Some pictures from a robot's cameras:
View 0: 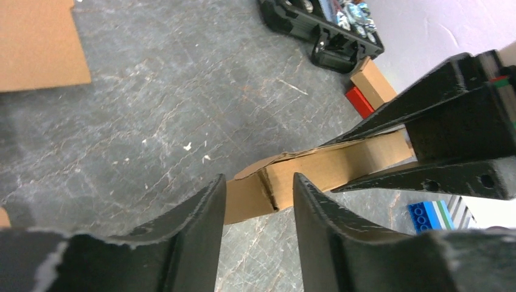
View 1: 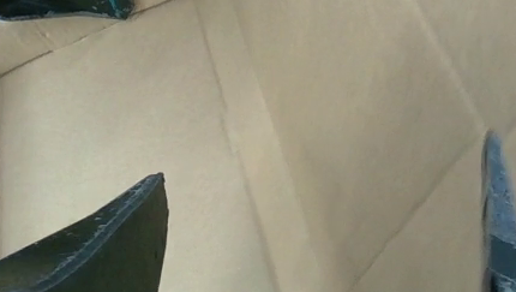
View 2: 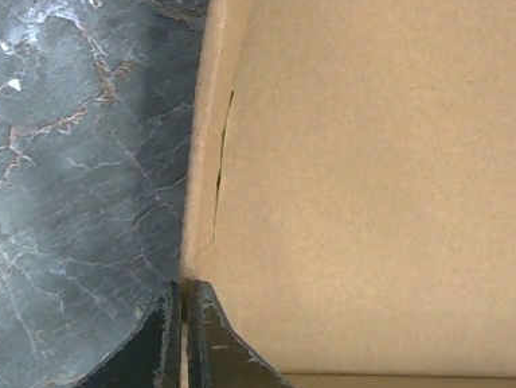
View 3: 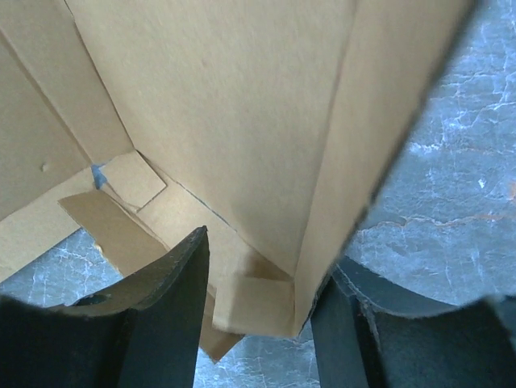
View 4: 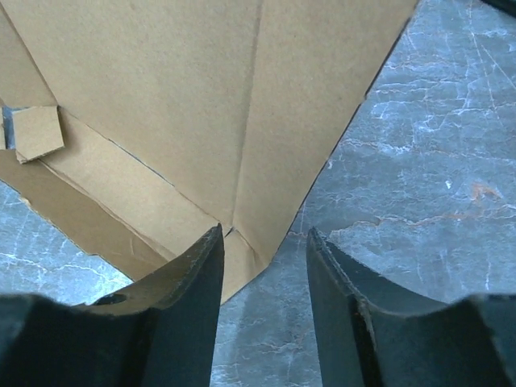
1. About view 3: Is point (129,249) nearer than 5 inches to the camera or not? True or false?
False.
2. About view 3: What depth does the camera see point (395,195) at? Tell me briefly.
Estimated at 8.0 inches.
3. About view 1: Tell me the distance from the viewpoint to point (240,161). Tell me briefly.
Approximately 9.7 inches.
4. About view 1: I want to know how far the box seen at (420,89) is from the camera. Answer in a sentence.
It's roughly 4.4 inches from the lens.
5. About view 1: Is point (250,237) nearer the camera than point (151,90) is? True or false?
True.
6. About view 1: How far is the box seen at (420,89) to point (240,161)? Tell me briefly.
Roughly 5.6 inches.
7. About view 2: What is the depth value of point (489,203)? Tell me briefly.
Estimated at 8.0 inches.
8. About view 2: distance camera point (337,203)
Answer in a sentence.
That's 7.4 inches.
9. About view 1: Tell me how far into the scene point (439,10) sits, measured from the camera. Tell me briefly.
4.0 inches or so.
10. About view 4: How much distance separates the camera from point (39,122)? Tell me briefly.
Roughly 8.0 inches.
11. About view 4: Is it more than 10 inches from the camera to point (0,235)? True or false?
False.
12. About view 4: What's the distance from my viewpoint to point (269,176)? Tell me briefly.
Somewhere near 5.0 inches.
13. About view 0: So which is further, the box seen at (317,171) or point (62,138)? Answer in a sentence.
Point (62,138) sits farther back.
